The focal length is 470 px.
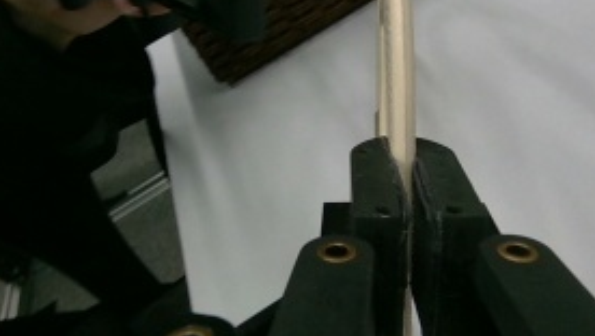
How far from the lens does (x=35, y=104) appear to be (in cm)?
31.0

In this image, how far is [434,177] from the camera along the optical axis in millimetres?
90

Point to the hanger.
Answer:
(395, 52)

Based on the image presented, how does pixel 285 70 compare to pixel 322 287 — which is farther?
pixel 285 70

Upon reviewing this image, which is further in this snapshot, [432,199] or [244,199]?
[244,199]

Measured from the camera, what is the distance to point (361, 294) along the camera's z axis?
0.063m

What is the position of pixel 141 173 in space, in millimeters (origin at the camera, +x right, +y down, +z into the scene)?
(-534, 17, 1702)

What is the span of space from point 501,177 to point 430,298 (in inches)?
6.80

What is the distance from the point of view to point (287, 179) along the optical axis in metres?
0.301

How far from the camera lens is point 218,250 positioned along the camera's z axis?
0.289 metres

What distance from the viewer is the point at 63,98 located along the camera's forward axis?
1.028ft

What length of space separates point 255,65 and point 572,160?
10.14 inches

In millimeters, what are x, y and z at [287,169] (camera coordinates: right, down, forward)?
(-5, 1, 308)

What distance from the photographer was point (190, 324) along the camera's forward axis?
6.3 centimetres

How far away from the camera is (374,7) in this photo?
38.5 cm

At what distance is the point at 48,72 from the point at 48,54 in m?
0.010

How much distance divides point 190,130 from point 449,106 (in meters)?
0.206

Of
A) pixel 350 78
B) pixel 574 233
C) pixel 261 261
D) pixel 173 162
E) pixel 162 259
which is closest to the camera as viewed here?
pixel 574 233
